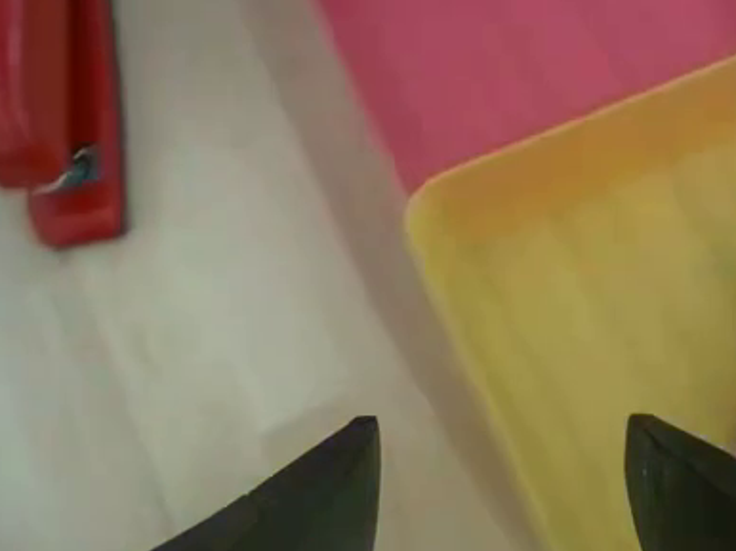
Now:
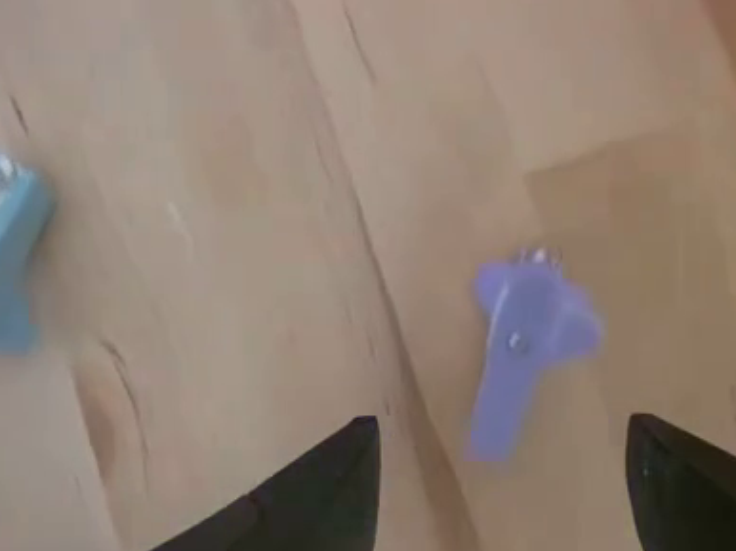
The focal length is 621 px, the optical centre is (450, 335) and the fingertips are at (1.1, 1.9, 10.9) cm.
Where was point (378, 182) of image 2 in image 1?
[162, 447]
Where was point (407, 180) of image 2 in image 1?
[181, 445]
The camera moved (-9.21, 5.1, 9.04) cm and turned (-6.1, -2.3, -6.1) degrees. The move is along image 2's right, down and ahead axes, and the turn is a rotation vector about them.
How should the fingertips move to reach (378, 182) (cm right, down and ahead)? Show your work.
Same point in image 1: (162, 447)
Lens distortion: small
Without the rotation = (162, 447) rotated by (6.1, 2.3, 6.1) degrees = (188, 350)
Disparity in x = 188 − 378 = -190 px
Pixels from centre = 188 − 450 = -262 px
Depth = (focal length × move right − pixels from centre × move ahead) ÷ disparity = (621 × (-9.21) − (-262) × 9.04) ÷ (-190) = (-5719.41 − (-2368.48)) ÷ (-190) = -3350.93 ÷ (-190) = 17.6 cm
Right of the camera = (x − centre x) × depth ÷ focal length = (378 − 450) × 17.6 ÷ 621 = -2.0 cm
Down from the camera = (y − centre y) × depth ÷ focal length = (182 − 335) × 17.6 ÷ 621 = -4.3 cm
Offset = (right, down, depth) − fingertips = (-2.0, -4.3, 17.6) − (1.1, 1.9, 10.9) = (-3.1, -6.2, 6.7) cm
Would the fingertips close on that exact spot? no
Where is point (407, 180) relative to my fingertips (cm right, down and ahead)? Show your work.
Same point in image 1: (181, 445)
Lens distortion: small
Without the rotation = (181, 445) rotated by (6.1, 2.3, 6.1) degrees = (206, 350)
Disparity in x = 206 − 407 = -201 px
Pixels from centre = 206 − 450 = -244 px
Depth = (focal length × move right − pixels from centre × move ahead) ÷ disparity = (621 × (-9.21) − (-244) × 9.04) ÷ (-201) = (-5719.41 − (-2205.76)) ÷ (-201) = -3513.65 ÷ (-201) = 17.5 cm
Right of the camera = (x − centre x) × depth ÷ focal length = (407 − 450) × 17.5 ÷ 621 = -1.2 cm
Down from the camera = (y − centre y) × depth ÷ focal length = (180 − 335) × 17.5 ÷ 621 = -4.4 cm
Offset = (right, down, depth) − fingertips = (-1.2, -4.4, 17.5) − (1.1, 1.9, 10.9) = (-2.3, -6.3, 6.6) cm
Would the fingertips close on that exact spot? no
